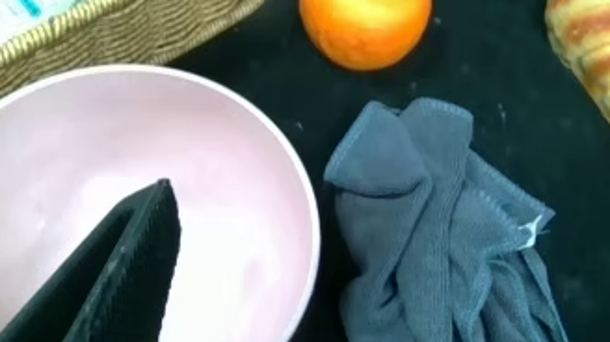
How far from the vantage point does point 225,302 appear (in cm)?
27.7

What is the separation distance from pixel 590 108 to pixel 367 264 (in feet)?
0.628

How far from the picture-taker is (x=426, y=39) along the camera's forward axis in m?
0.367

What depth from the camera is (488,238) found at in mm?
258

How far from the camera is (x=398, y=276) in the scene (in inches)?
10.00

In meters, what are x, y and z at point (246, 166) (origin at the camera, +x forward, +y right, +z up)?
(0.273, -0.025, 0.002)

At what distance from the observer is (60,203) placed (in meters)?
0.283

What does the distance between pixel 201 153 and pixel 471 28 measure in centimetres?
19.5

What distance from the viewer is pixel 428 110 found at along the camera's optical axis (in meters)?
0.305

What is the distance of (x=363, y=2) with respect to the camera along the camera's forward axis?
0.320 metres

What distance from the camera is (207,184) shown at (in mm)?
289

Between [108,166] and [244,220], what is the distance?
0.067 metres

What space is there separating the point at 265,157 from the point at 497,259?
114 millimetres

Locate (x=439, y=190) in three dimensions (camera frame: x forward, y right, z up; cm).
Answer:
(27.1, 6.2, -0.9)

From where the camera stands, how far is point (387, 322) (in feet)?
0.836

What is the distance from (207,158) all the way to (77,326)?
0.664 feet

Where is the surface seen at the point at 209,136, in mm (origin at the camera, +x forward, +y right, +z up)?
(275, -42, 15)

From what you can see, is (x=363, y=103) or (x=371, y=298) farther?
(x=363, y=103)

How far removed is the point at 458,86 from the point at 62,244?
0.757ft

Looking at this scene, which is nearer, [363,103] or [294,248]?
[294,248]

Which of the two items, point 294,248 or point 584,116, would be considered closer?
point 294,248
